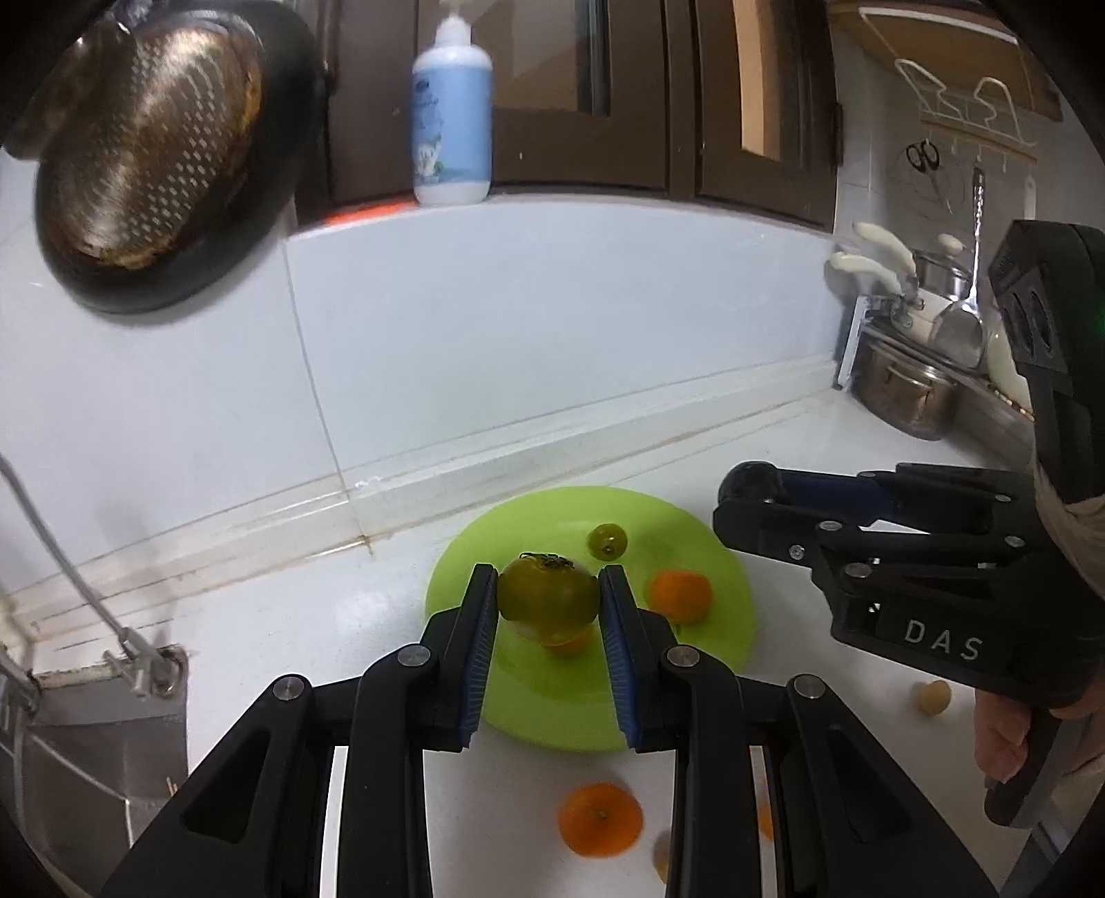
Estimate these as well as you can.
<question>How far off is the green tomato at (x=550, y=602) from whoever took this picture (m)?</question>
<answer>0.106</answer>
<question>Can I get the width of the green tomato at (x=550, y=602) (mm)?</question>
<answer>29</answer>
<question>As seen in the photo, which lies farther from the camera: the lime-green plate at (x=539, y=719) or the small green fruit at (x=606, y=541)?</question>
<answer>small green fruit</answer>
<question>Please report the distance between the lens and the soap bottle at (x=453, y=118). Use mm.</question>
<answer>210</answer>
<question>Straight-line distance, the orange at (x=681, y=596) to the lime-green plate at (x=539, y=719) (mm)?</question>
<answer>112</answer>
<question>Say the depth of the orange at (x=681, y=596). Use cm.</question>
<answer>24.4</answer>
